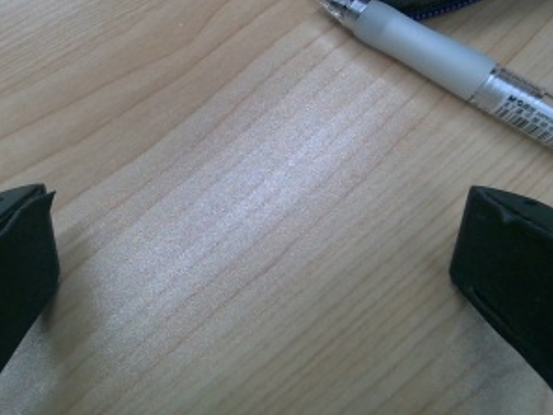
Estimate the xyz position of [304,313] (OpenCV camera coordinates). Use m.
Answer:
(0.006, 0.025, 0.096)

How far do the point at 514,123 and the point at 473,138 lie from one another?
0.42 inches

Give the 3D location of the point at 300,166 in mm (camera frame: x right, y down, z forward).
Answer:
(6, -11, 111)

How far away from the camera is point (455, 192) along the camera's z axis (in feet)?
0.372

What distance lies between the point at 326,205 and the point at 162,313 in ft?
0.161

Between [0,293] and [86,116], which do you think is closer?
[0,293]

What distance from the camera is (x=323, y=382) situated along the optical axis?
91mm

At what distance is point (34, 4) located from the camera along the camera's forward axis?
12.2cm

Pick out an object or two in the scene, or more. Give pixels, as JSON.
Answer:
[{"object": "clear pen", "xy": [477, 82]}]

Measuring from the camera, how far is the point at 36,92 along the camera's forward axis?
0.110 metres

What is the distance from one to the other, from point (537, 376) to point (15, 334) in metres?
0.111

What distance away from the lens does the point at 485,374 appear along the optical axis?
0.097 m

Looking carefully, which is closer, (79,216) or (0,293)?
(0,293)

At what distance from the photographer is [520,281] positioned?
0.248 ft

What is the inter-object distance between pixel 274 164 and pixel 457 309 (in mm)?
57

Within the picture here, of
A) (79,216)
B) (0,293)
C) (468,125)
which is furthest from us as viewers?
(468,125)

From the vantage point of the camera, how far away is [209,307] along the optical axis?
9.4 cm

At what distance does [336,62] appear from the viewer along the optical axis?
0.126 metres
